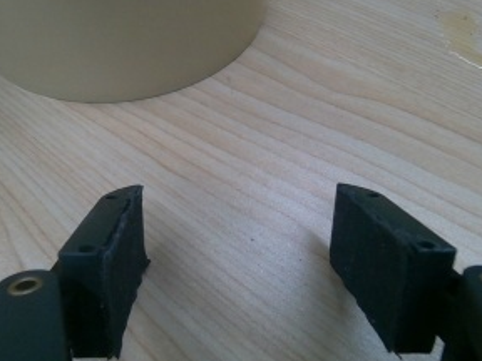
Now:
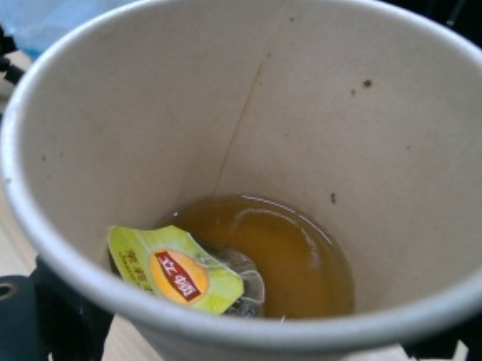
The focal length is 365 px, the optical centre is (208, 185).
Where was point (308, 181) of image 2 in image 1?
out of view
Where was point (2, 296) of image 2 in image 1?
on the gripper
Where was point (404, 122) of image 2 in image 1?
out of view
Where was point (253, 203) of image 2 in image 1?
out of view
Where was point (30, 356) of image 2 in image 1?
on the gripper
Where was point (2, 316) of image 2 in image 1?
on the gripper
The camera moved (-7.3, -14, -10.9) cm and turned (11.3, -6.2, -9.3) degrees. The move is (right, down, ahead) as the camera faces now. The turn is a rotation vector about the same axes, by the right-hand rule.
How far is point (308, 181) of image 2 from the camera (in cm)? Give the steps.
Same point in image 1: out of view, so can't triangulate
Depth ≈ 14.1 cm
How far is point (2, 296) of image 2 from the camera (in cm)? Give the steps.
Same point in image 1: it moves with the camera, so can't triangulate
Depth ≈ 6.5 cm
